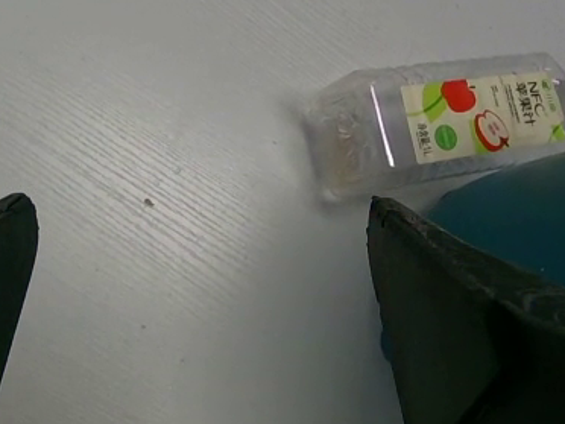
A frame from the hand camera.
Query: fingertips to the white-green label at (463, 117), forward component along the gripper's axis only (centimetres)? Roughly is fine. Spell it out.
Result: Eighteen centimetres
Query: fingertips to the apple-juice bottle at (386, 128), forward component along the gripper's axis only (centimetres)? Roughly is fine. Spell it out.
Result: Sixteen centimetres
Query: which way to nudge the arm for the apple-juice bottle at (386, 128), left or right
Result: Right
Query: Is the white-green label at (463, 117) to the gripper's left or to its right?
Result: Right
